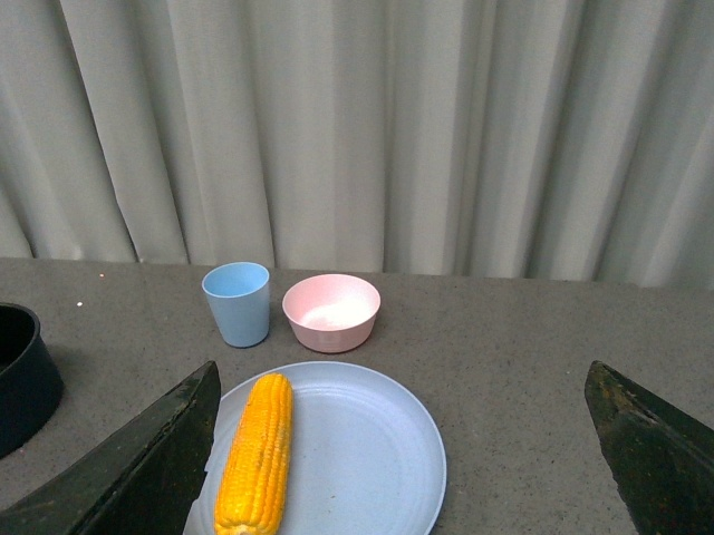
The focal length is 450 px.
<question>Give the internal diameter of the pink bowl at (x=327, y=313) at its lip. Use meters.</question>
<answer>0.112</answer>
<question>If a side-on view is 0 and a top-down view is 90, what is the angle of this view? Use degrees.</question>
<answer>30</answer>
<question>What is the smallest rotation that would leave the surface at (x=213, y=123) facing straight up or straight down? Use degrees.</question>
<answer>87</answer>
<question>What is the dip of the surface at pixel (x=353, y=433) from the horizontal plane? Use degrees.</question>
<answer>1</answer>
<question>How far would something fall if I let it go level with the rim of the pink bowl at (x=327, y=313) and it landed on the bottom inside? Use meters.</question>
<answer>0.043</answer>
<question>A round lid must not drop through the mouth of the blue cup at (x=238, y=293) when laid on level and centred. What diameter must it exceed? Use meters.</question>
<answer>0.070</answer>
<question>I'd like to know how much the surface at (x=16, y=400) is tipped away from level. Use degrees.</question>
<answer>84</answer>
